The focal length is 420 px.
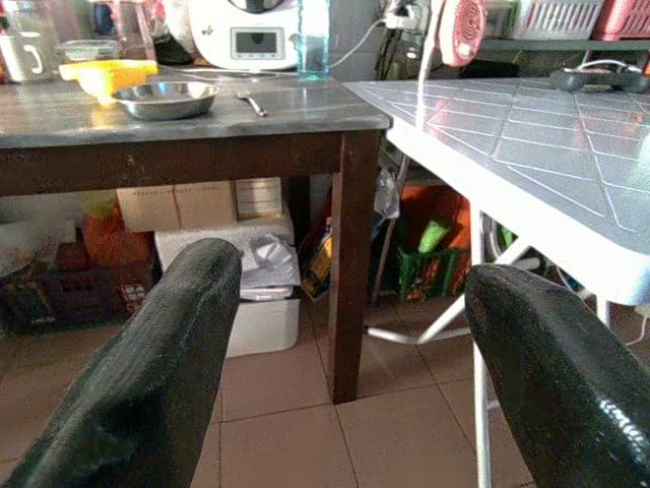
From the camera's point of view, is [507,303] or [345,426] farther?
[345,426]

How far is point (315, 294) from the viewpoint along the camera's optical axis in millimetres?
1347

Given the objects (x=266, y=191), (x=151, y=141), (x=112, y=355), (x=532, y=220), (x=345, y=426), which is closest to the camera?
(x=112, y=355)

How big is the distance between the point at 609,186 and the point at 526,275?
0.398 meters

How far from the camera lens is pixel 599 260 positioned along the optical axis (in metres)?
0.306

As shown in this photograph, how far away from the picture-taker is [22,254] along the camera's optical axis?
1152 millimetres

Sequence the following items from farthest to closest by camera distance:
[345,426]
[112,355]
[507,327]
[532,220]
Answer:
[345,426], [532,220], [507,327], [112,355]

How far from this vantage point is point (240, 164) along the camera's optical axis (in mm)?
639

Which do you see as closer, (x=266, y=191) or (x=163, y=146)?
(x=163, y=146)

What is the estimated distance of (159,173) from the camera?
2.048 feet

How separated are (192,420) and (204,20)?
40.64 inches

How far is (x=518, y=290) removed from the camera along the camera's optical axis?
8.4 cm

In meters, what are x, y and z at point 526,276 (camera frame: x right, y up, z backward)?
(0.044, -0.007, -0.090)

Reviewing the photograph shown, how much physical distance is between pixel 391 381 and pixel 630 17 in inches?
43.14

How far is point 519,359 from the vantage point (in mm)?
78

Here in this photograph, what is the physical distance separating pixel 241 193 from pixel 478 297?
114.6 cm

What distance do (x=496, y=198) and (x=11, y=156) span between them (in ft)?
2.015

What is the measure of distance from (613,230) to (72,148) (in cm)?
63.6

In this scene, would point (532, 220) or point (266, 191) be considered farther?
point (266, 191)

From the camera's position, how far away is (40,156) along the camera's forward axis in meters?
0.555

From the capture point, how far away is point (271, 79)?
89.5 centimetres

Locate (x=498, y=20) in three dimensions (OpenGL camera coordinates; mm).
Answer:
(404, 523, -960)

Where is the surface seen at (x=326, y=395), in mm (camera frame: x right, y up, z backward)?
(-2, -400, -1065)
